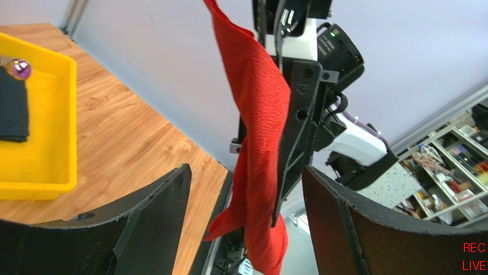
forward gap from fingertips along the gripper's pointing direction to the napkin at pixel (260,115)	0.6 in
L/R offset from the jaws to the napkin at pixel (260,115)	Right by 0.3 in
